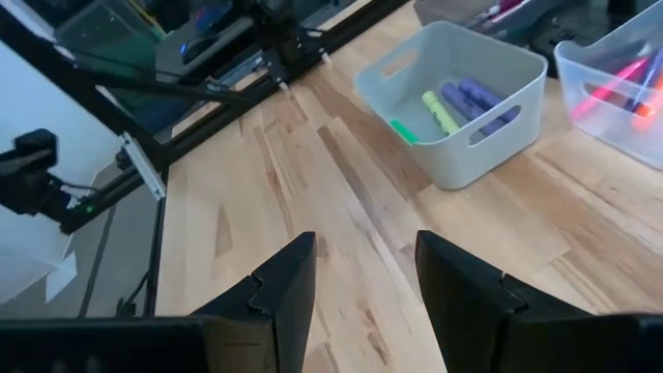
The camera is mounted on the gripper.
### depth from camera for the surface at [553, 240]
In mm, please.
The surface at [553, 240] lies at roughly 278 mm from the camera.

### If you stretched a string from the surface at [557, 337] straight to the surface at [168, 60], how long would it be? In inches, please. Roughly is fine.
The 3D distance between the surface at [557, 337] and the surface at [168, 60] comes to 50 in.

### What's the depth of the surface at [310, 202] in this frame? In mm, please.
Measured from the camera, the surface at [310, 202] is 448 mm away.

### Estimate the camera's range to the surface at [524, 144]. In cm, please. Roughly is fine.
Looking through the camera, the surface at [524, 144] is about 34 cm away.

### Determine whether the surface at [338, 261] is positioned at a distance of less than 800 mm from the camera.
Yes.

